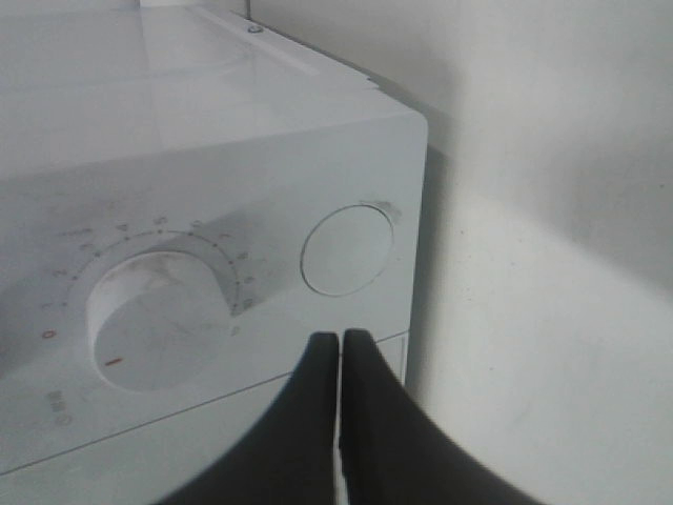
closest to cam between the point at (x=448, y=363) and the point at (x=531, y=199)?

The point at (x=531, y=199), it seems.

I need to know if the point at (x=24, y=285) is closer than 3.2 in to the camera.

no

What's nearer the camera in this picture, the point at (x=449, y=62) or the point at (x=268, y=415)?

The closer one is the point at (x=268, y=415).

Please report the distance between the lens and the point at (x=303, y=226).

6.5 in from the camera.

